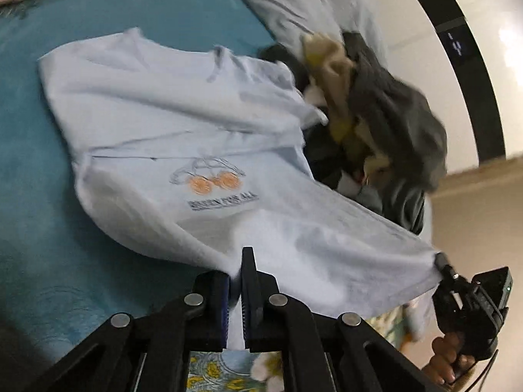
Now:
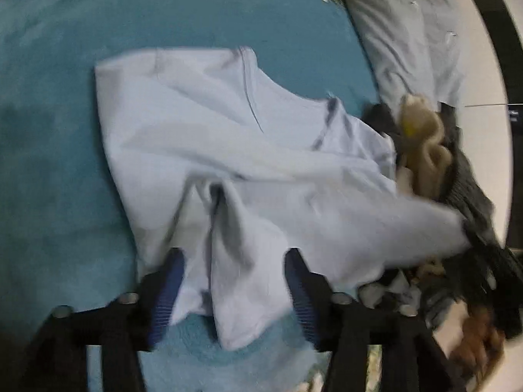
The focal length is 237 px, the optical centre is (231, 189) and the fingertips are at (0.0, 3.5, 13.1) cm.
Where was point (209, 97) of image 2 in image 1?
[110, 60]
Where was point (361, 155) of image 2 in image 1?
[256, 80]
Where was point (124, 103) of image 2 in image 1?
[55, 72]
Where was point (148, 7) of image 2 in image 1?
[68, 21]
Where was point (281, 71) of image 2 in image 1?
[174, 40]
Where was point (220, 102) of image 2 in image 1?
[120, 62]
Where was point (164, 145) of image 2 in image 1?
[82, 92]
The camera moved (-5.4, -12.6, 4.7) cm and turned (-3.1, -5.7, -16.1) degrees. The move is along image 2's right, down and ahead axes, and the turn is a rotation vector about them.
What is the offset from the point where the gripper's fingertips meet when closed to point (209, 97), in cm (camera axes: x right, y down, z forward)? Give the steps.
In image 1: (110, 60)
Lens distortion: too large to triangulate
Estimated depth ≈ 18.4 cm
Right of the camera ≈ -1.8 cm
Down from the camera ≈ -7.6 cm
Offset = (right, down, depth) - fingertips = (-1.8, -7.6, 18.4) - (0.0, 3.5, 13.1) = (-1.8, -11.1, 5.3) cm
Would closing now pinch that exact spot? no
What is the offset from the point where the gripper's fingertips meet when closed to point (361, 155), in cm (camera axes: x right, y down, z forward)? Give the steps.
In image 1: (256, 80)
Lens distortion: too large to triangulate
Estimated depth ≈ 30.2 cm
Right of the camera ≈ 18.8 cm
Down from the camera ≈ -4.8 cm
Offset = (right, down, depth) - fingertips = (18.8, -4.8, 30.2) - (0.0, 3.5, 13.1) = (18.8, -8.3, 17.1) cm
Would closing now pinch that exact spot? no
